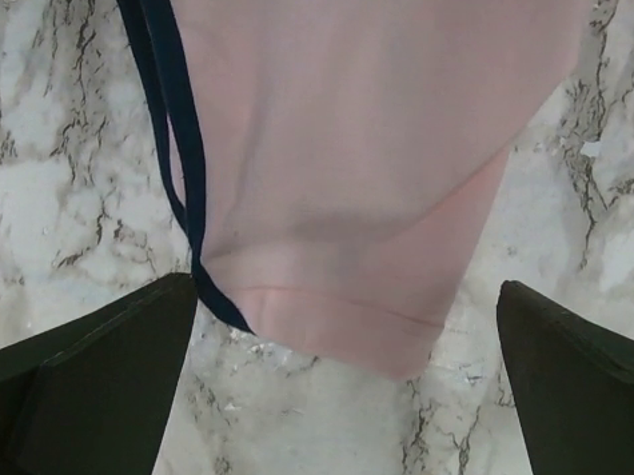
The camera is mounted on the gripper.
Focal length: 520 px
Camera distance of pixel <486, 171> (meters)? 0.177 m
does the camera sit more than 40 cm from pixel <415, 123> nope
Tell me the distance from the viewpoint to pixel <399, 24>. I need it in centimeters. 16.7 cm
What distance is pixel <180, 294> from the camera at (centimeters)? 14.2 cm
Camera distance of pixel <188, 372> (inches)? 8.0 in
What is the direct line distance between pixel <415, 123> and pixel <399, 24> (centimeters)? 3.2 cm
